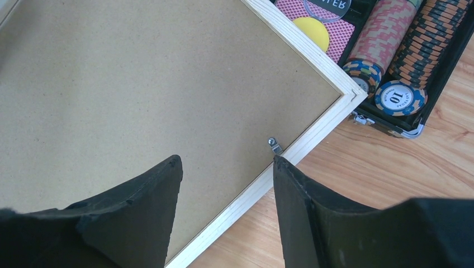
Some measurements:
how far r the fingers from the small metal clip at 275,146
Answer: approximately 9.1 cm
how far r the fingers from the board at 142,82
Answer: approximately 15.0 cm
